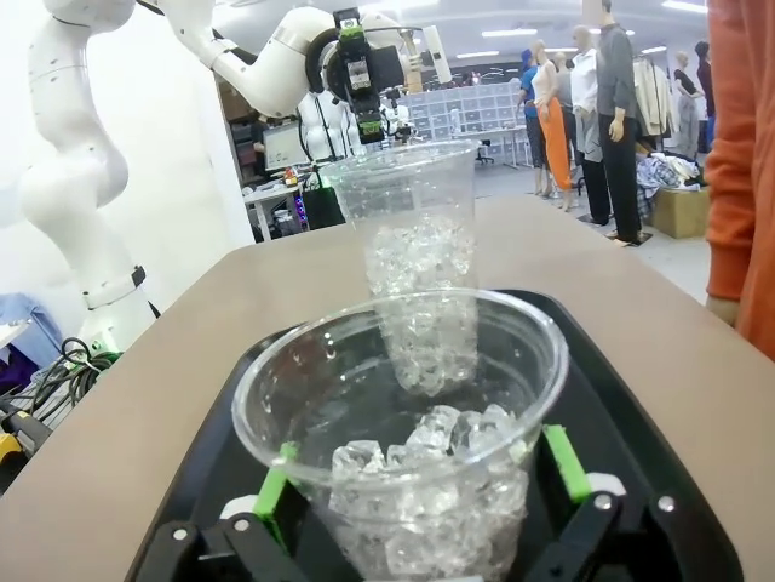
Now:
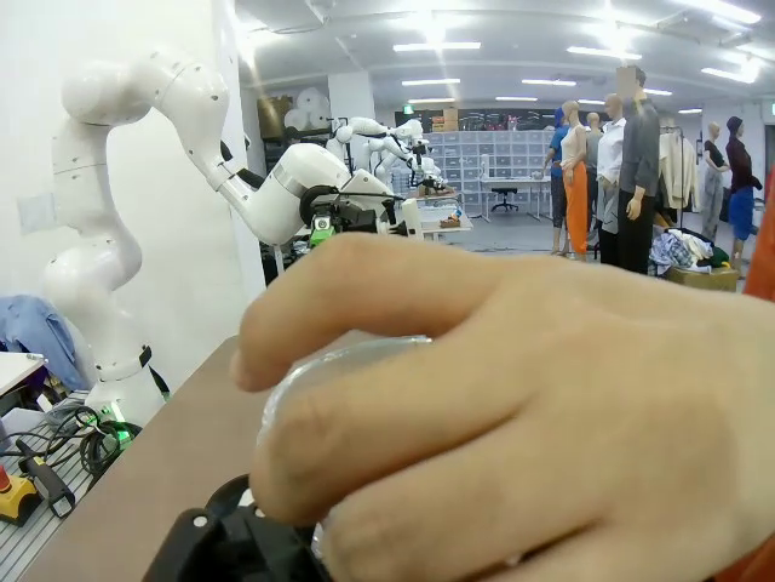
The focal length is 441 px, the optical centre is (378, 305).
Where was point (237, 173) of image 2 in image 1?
[232, 50]
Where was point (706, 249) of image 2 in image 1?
[691, 168]
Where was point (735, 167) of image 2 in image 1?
[709, 89]
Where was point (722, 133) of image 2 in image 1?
[691, 61]
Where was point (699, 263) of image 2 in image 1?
[686, 183]
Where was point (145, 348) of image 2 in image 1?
[138, 268]
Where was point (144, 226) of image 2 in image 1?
[122, 194]
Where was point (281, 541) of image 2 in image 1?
on the gripper
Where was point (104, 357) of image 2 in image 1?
[92, 277]
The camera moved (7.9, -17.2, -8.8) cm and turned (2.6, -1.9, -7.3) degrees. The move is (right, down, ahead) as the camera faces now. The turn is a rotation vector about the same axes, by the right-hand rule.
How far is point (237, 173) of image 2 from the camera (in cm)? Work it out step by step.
In image 1: (232, 50)
Lens distortion: too large to triangulate
Depth by eye ≈ 68.8 cm
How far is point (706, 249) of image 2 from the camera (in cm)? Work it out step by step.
In image 1: (691, 168)
Lens distortion: too large to triangulate
Depth by eye ≈ 263.8 cm
